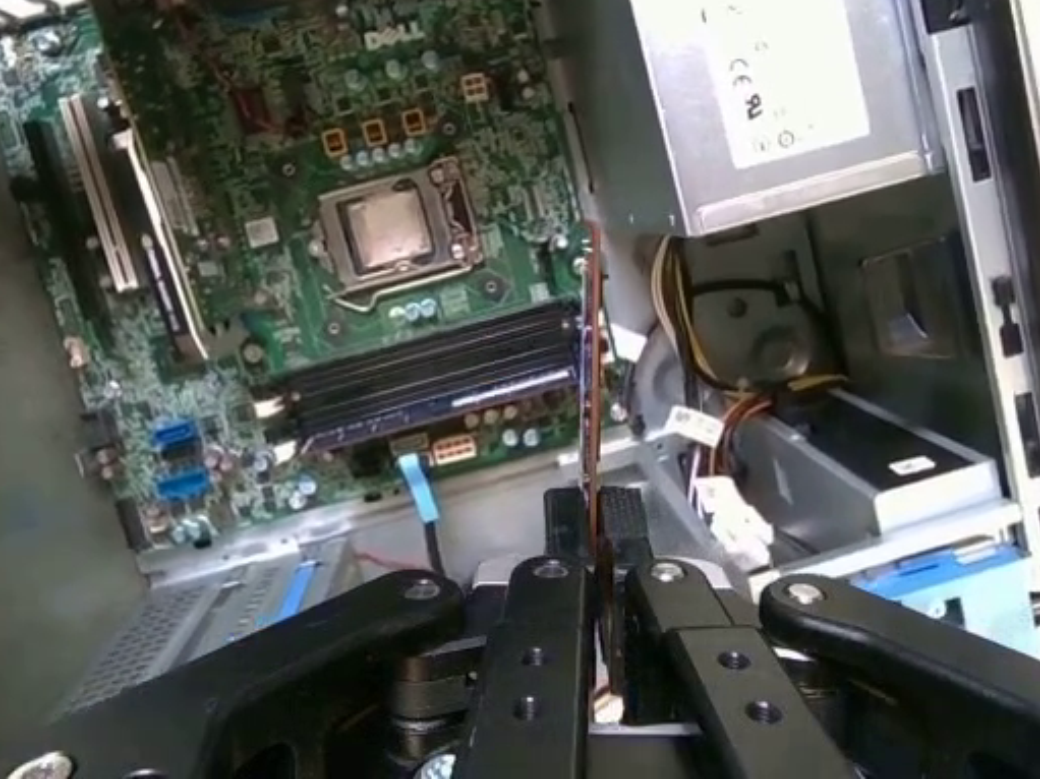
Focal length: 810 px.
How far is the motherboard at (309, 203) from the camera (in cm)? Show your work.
Real size ≈ 24.6 cm
Endpoints: (41, 274), (565, 136)
Size in pixels = √((565 − 41)² + (274 − 136)²) = 542 px
Depth = focal length × real size ÷ size in pixels = 810 × 24.6 ÷ 542 = 36.8 cm
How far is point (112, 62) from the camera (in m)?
0.287
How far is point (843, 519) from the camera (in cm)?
27.7
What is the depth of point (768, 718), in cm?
8.3
